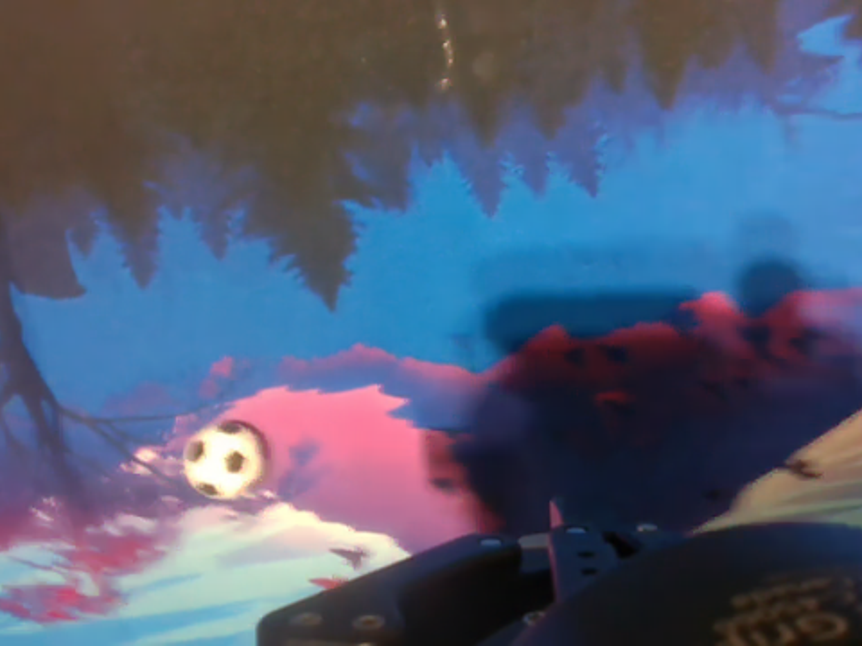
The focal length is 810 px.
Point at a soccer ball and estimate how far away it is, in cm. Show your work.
Location: (225, 451)
Edge pixels: (220, 423), (233, 497)
Size in the image = sqrt((233 - 220)^2 + (497 - 423)^2) = 75 px
True size: about 3.5 cm
Distance from the camera = focal length * true size / size in the image = 810 * 3.5 / 75 = 37.8 cm
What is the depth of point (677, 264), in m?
0.382
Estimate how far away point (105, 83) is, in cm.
37.4
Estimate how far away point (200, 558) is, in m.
0.415
